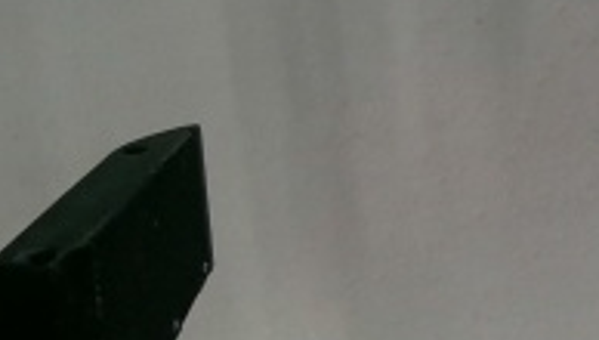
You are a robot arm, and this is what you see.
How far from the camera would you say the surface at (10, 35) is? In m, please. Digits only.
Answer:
0.152
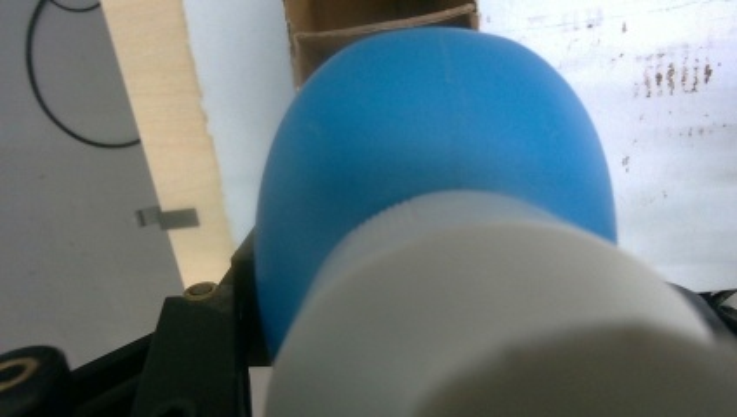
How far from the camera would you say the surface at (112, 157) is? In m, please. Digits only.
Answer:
1.042
